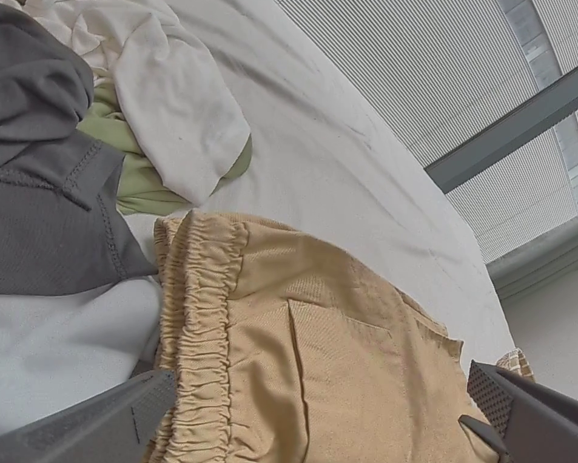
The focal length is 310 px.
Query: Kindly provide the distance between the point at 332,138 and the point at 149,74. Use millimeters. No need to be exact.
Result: 353
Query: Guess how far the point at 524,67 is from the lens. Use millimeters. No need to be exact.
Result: 996
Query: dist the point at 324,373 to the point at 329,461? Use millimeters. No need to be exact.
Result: 51
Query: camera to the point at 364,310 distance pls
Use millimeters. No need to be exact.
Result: 250
